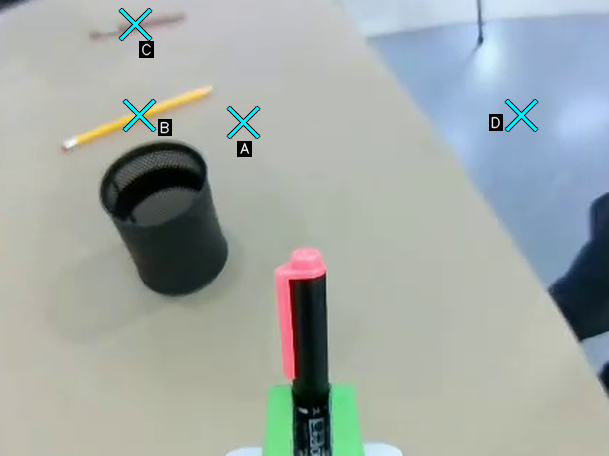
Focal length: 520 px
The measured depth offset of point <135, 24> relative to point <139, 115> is 12.7 centimetres.
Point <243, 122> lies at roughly 55.5 centimetres from the camera.
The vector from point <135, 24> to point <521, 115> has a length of 172.9 centimetres.
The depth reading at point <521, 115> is 198.9 centimetres.
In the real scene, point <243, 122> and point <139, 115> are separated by 12.1 centimetres, point to point.
